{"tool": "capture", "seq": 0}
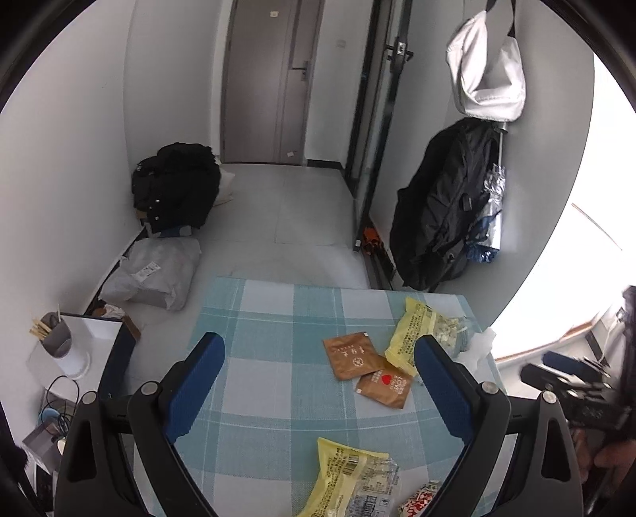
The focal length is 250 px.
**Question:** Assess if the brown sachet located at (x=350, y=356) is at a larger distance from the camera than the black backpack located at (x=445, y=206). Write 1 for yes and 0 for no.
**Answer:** 0

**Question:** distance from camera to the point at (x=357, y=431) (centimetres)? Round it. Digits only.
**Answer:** 22

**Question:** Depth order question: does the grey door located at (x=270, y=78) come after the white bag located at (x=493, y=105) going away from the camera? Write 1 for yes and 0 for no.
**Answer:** 1

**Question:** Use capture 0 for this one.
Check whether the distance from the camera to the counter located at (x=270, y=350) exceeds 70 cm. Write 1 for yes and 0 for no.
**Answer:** 0

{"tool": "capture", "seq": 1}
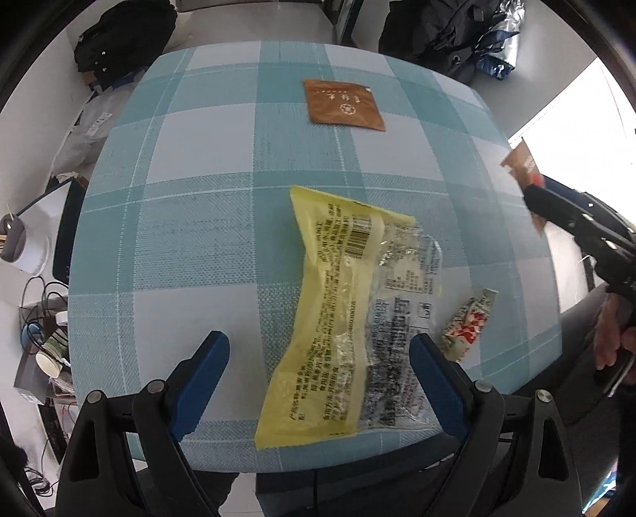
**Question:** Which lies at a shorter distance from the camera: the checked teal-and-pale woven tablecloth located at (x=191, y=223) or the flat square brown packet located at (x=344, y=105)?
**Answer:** checked teal-and-pale woven tablecloth

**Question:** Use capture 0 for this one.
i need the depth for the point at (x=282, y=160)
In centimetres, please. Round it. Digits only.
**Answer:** 232

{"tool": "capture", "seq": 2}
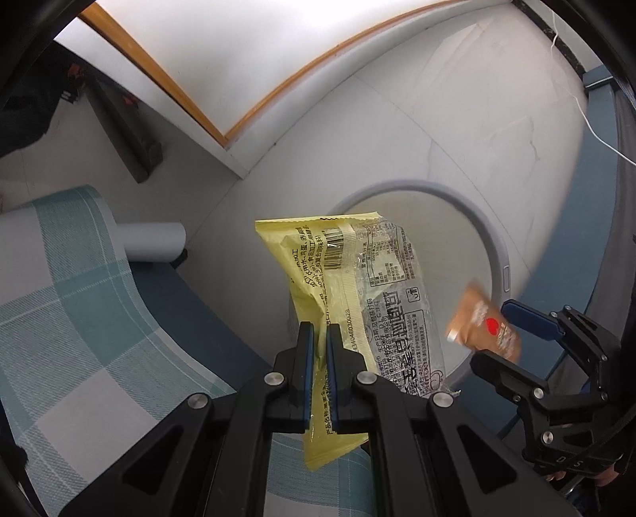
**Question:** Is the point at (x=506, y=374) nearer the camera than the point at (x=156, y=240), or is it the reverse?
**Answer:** point at (x=506, y=374)

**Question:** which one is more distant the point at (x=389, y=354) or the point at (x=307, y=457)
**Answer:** point at (x=389, y=354)

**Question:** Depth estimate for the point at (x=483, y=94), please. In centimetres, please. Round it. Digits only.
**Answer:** 36

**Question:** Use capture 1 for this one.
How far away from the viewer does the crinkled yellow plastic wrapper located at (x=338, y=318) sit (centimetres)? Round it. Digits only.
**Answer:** 12

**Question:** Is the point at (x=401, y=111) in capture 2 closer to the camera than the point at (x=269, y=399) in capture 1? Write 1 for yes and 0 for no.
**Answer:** 0

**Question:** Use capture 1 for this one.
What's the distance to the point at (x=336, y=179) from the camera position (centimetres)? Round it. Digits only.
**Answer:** 15

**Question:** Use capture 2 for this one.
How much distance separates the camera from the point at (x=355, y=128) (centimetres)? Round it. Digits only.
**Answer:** 38

